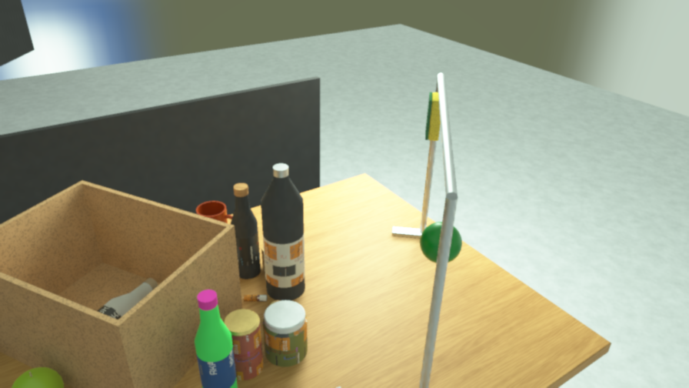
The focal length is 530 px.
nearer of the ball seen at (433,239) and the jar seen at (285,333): the ball
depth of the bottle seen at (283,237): 107 cm
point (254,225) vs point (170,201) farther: point (170,201)
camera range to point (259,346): 96 cm
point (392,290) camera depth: 120 cm
